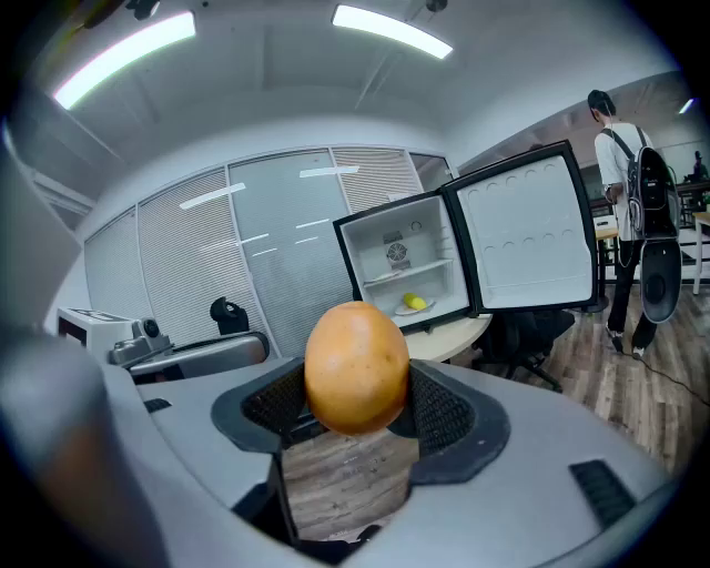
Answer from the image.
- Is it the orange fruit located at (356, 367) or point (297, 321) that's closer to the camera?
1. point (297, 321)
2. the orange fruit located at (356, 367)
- 2.
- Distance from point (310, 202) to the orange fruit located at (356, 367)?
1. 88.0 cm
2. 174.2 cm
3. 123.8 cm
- 2.
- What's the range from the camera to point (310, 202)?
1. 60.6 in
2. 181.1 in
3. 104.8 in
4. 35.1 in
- 1.
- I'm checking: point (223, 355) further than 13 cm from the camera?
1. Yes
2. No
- 2.
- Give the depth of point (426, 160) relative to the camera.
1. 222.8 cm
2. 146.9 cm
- 1.
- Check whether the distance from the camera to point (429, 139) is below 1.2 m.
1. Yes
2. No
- 2.
